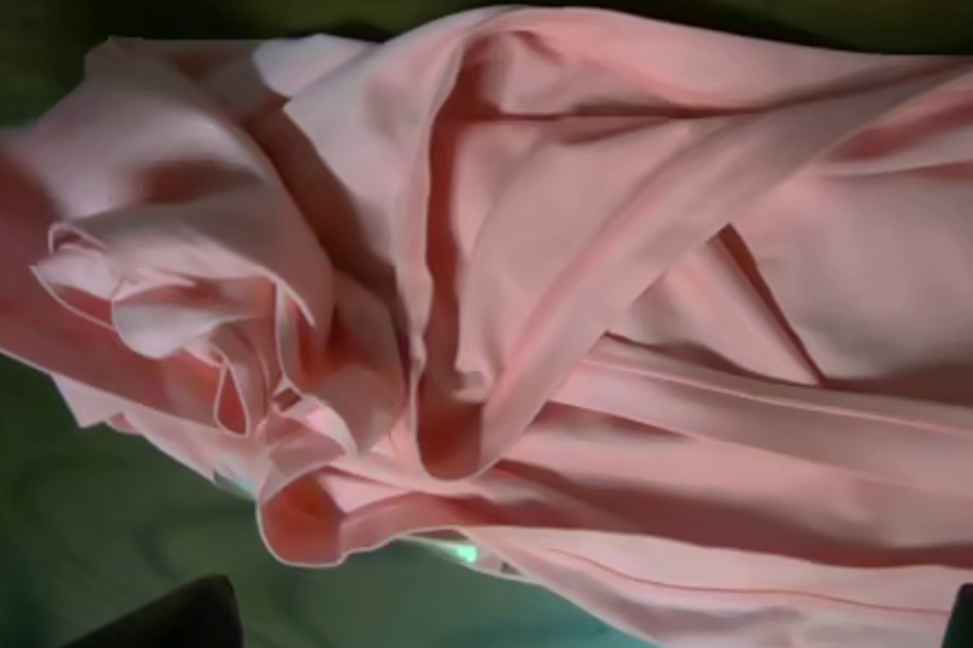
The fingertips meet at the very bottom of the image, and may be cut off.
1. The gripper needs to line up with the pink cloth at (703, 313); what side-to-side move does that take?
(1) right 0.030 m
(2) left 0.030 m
(1) right 0.030 m
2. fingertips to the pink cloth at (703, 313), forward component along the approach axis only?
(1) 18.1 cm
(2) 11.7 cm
(2) 11.7 cm
